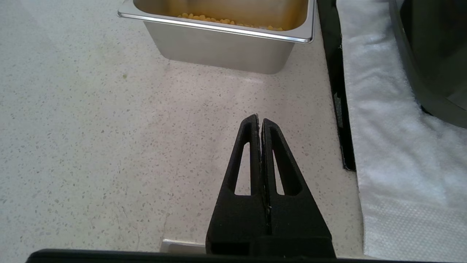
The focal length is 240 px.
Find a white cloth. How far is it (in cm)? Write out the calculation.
Location: (410, 148)
Opposite edges: (352, 136), (452, 125)
Size in pixels = √((452 − 352)² + (136 − 125)²) = 101 px
Actual size ≈ 12.5 cm
Distance = focal length × actual size ÷ size in pixels = 240 × 12.5 ÷ 101 = 29.7 cm
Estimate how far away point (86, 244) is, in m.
0.238
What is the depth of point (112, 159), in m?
0.279
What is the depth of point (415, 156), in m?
0.269
